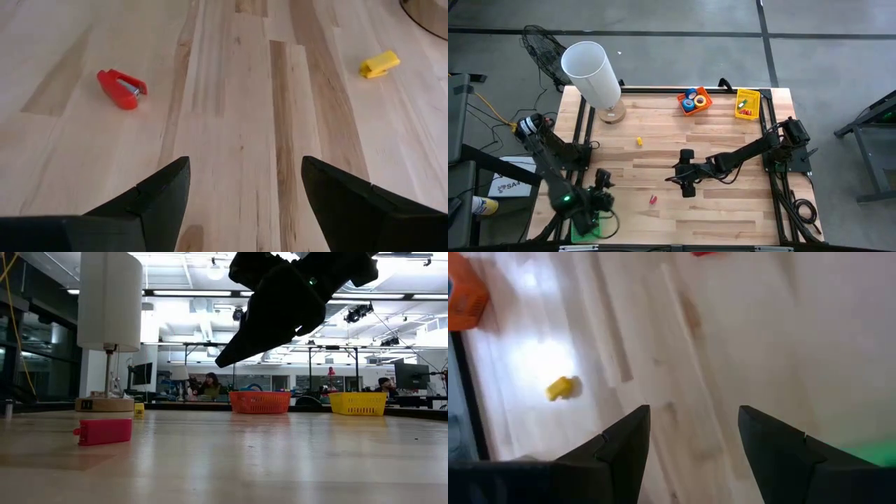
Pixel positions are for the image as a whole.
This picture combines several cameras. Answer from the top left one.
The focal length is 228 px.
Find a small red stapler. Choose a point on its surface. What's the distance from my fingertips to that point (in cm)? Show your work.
Where the fingertips would meet: pixel (251, 165), depth: about 10.9 cm
Small red stapler: pixel (121, 87), depth: about 18.7 cm
Forward = object depth - fingertip depth = 18.7 - 10.9 = 7.8 cm
Right of the fingertips: about -10.0 cm
Down from the fingertips: about -5.0 cm
Total distance = sqrt(forward^2 + right^2 + down^2) = sqrt(7.8^2 + (-10.0)^2 + (-5.0)^2) = 13.6 cm
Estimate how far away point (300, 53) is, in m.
0.27
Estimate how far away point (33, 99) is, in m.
0.19
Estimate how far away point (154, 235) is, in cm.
6.7
